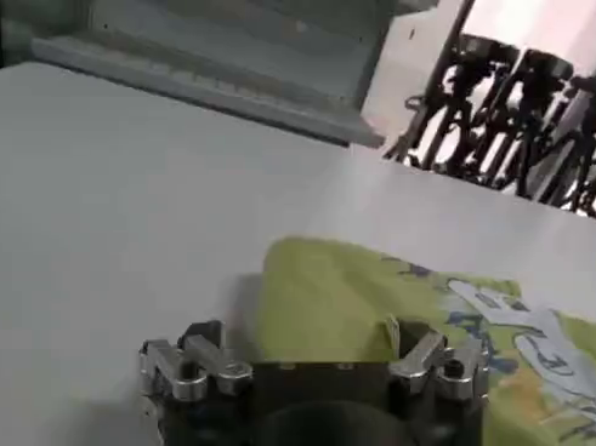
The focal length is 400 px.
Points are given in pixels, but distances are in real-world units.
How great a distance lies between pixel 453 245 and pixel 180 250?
29.8 cm

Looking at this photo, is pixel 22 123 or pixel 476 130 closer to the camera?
pixel 22 123

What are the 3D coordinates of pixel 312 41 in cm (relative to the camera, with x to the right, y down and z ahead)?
(4.6, -59.5, 132.2)

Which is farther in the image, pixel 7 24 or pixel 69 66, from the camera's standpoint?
pixel 69 66

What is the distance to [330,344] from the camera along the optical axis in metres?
0.207

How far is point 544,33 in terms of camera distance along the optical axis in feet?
5.427

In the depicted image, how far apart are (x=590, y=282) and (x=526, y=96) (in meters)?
1.071

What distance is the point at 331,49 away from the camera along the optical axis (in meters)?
1.342

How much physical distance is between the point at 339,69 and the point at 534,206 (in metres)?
0.867

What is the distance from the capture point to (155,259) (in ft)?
0.850

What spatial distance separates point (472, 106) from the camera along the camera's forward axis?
1291mm

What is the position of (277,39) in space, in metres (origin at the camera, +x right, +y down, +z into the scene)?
(-0.068, -0.598, 1.306)

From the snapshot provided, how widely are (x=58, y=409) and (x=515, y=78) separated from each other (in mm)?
1415

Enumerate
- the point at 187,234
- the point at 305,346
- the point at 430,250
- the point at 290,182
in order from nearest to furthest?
the point at 305,346, the point at 187,234, the point at 430,250, the point at 290,182

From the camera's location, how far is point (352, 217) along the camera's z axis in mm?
420

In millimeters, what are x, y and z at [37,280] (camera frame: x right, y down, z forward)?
(-142, 31, 211)

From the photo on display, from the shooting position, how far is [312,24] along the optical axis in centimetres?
129.9

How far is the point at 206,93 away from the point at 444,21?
90.6cm

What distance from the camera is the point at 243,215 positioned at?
0.351 meters

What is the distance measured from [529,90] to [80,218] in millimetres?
1448

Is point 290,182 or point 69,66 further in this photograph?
point 69,66

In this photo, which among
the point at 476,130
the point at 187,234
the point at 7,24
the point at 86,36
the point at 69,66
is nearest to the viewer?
the point at 187,234

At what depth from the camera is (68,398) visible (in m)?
0.162
